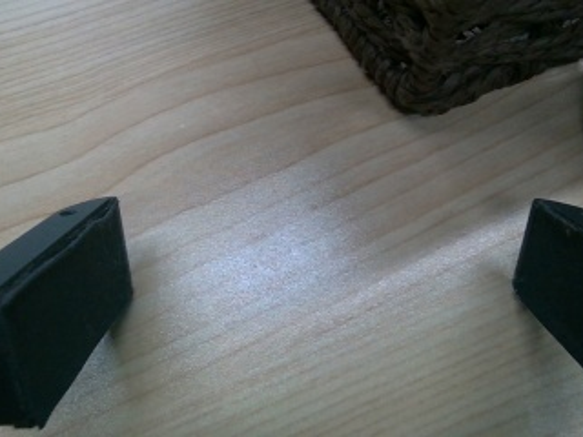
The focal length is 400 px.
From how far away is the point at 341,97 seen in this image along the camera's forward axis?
0.120 metres

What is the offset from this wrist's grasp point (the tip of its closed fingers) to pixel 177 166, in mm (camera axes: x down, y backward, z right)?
(-17, 0, -43)

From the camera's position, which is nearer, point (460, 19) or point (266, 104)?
point (460, 19)

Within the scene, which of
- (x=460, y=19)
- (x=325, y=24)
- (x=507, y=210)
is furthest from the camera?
(x=325, y=24)

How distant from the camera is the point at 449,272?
0.328ft

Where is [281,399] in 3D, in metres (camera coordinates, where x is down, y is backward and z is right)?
(0.041, -0.090, -0.002)

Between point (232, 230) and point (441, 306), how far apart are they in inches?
2.22

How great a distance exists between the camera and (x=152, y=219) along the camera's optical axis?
0.106m

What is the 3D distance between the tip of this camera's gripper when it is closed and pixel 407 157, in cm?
2.9

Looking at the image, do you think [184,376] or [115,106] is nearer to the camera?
[184,376]

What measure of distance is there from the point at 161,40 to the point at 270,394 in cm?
11.2

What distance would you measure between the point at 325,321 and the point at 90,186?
0.241 ft

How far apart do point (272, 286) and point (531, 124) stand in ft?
0.296

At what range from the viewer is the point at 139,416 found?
0.291 ft

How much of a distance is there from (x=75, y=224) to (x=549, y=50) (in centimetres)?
12.3

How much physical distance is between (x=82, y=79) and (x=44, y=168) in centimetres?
3.2

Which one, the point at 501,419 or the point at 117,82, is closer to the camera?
the point at 501,419

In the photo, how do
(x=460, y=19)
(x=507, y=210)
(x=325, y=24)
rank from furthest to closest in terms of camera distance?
1. (x=325, y=24)
2. (x=507, y=210)
3. (x=460, y=19)

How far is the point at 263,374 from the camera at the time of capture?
92 millimetres

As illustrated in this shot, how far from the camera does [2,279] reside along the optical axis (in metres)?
0.057

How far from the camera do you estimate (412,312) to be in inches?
3.79

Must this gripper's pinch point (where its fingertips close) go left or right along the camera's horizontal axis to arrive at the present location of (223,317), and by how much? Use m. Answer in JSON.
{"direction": "left", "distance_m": 0.028}

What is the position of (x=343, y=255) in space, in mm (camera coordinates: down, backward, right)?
(10, -102, 13)

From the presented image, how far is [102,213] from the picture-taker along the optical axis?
80 millimetres

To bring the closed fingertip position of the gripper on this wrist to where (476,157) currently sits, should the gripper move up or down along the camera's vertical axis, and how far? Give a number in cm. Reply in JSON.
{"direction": "up", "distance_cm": 2.0}

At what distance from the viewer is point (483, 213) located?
0.106 meters

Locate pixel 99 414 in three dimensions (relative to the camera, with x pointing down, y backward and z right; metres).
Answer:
(0.044, -0.089, -0.043)
